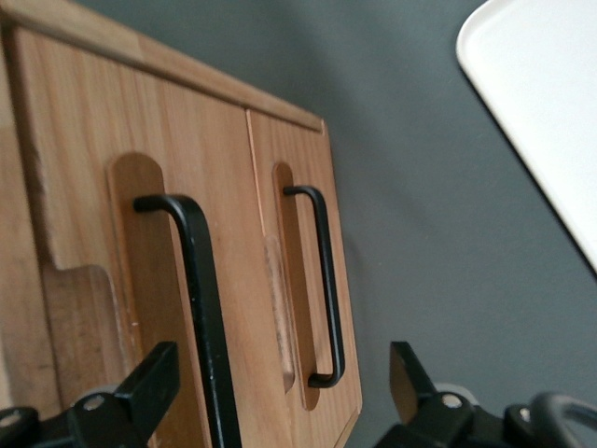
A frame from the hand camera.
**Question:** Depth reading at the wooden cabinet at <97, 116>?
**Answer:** Around 0.149 meters.

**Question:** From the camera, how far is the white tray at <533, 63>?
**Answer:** Around 0.316 meters.

